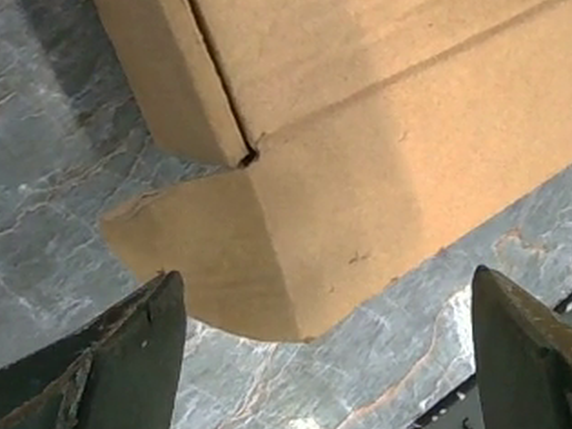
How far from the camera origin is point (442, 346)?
0.25 meters

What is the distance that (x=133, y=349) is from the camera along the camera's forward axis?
0.11 meters

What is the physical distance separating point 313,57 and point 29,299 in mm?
94

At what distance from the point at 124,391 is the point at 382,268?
81 mm

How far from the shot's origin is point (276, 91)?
145 mm

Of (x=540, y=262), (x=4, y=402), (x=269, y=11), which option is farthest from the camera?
(x=540, y=262)

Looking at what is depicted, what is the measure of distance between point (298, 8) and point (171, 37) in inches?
1.06

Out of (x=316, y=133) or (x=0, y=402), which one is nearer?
(x=0, y=402)

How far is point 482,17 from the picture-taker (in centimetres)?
16.8

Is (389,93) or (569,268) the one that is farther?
(569,268)

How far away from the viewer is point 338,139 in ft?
0.51

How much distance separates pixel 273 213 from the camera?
0.15 meters

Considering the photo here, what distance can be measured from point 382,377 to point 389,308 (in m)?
0.02

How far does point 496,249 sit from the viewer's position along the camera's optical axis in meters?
0.26

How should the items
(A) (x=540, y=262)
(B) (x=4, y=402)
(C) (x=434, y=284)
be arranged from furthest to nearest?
(A) (x=540, y=262), (C) (x=434, y=284), (B) (x=4, y=402)

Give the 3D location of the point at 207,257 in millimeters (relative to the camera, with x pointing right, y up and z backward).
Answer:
(-17, -9, -157)

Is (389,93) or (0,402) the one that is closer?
(0,402)

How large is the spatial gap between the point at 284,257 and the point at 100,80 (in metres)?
0.07

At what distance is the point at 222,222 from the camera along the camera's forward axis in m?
0.15

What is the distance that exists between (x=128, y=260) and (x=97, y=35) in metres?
0.06

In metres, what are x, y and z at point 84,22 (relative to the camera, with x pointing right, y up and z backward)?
(-0.049, 0.047, -0.176)

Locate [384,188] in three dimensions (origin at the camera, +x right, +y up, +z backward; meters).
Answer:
(0.023, 0.006, -0.165)

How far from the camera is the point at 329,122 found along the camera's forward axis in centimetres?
15.2
